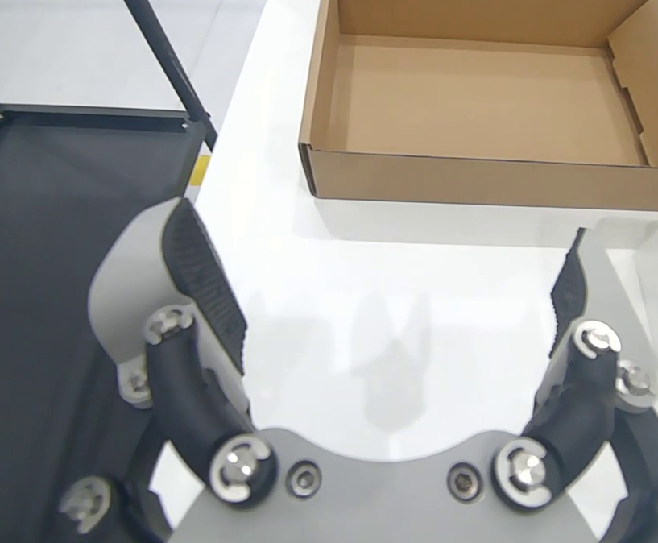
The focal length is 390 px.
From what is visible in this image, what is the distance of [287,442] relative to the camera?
71 millimetres

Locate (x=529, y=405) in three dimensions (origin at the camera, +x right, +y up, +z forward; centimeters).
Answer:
(12.7, -8.6, 24.5)

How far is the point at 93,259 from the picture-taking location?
1.750ft

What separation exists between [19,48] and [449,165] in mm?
1601

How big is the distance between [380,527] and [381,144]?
29.9 centimetres

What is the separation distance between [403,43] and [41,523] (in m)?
0.611

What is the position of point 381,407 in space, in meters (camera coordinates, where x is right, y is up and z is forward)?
(0.033, -0.084, 0.251)

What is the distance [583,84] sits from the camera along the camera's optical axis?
33.5 centimetres

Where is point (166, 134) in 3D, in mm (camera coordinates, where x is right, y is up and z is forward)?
(-255, 214, 597)

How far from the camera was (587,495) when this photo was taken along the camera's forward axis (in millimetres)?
226

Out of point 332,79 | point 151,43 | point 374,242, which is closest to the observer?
point 374,242

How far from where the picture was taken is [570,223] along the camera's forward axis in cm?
28.2

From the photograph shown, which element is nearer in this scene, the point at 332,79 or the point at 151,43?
the point at 332,79

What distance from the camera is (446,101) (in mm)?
332

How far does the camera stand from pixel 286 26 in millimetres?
372

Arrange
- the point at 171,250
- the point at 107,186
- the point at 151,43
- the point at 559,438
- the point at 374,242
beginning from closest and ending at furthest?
1. the point at 559,438
2. the point at 171,250
3. the point at 374,242
4. the point at 151,43
5. the point at 107,186

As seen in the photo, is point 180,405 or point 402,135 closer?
point 180,405

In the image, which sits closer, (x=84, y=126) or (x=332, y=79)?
(x=332, y=79)

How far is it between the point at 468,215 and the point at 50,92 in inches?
53.35

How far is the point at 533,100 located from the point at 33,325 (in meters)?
0.629

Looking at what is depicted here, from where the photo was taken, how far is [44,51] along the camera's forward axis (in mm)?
1192

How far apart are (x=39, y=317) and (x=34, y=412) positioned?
0.112 m

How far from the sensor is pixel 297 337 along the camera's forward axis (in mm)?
269
